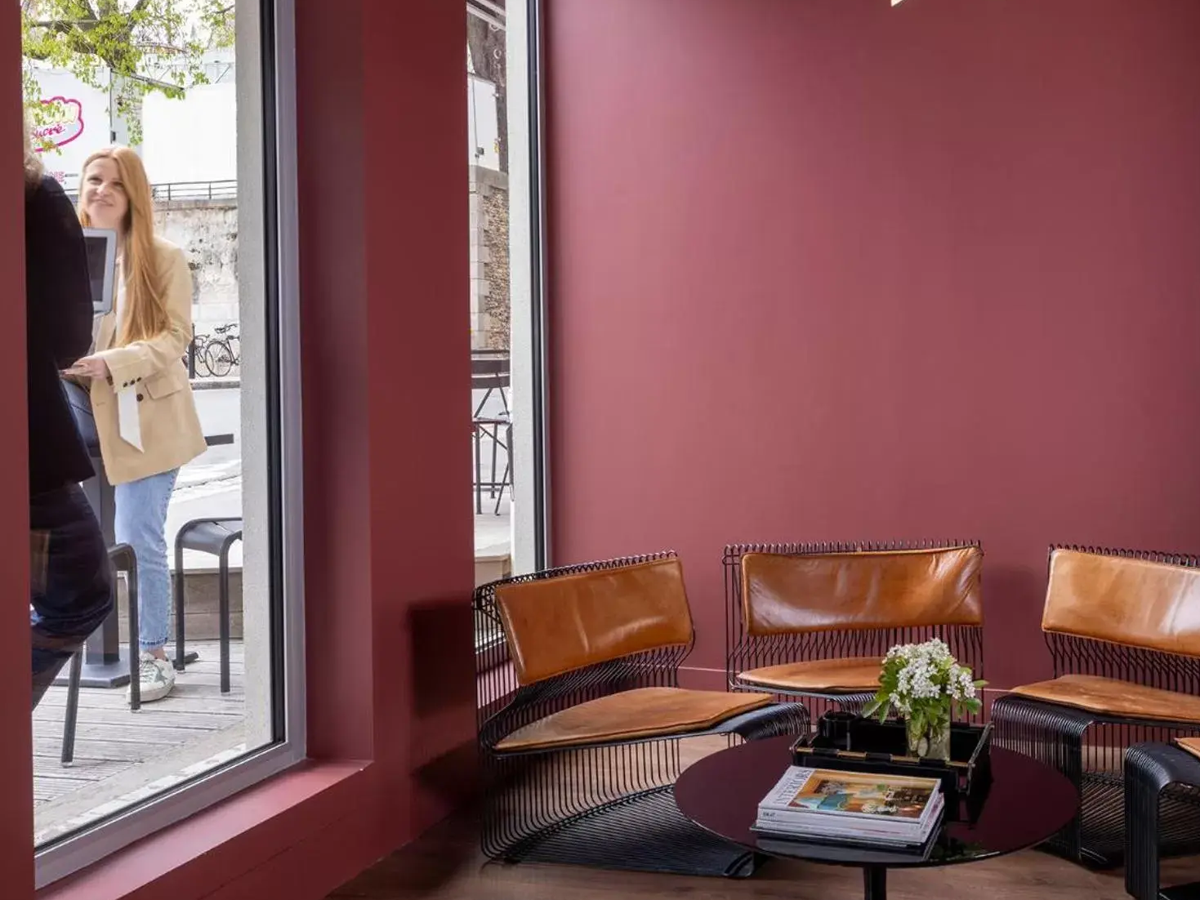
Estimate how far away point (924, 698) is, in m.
2.939
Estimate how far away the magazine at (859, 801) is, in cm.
260.5
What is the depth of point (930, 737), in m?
2.945
